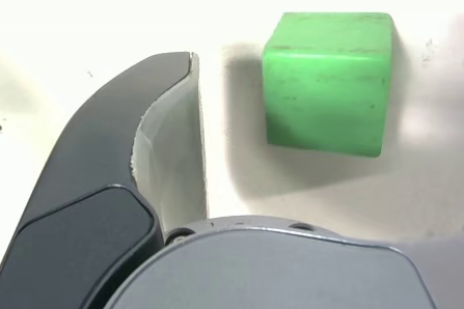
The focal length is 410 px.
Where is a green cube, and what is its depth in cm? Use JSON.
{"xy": [328, 83], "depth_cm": 12.8}
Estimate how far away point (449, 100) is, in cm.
15.9
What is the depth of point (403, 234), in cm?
20.2
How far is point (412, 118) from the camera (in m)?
0.17
